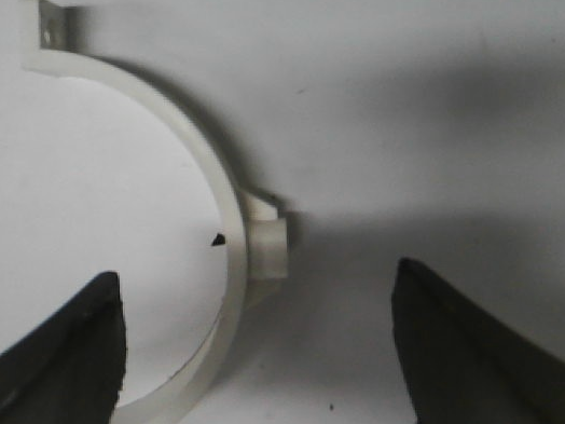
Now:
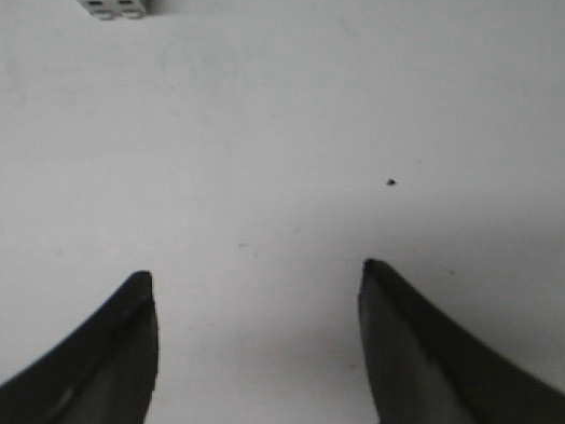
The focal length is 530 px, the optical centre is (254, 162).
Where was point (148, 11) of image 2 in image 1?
out of view
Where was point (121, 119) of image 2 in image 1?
out of view
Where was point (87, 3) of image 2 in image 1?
out of view
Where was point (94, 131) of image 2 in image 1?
out of view
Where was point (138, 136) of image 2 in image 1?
out of view
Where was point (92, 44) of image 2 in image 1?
out of view
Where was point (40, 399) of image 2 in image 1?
on the gripper
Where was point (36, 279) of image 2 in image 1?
out of view
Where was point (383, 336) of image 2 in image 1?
on the gripper
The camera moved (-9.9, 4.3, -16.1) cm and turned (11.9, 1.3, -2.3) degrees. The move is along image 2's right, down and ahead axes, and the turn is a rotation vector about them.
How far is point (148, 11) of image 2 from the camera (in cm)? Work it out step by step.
In image 1: out of view, so can't triangulate
Depth ≈ 33.8 cm
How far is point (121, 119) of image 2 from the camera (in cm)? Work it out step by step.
In image 1: out of view, so can't triangulate
Depth ≈ 32.7 cm
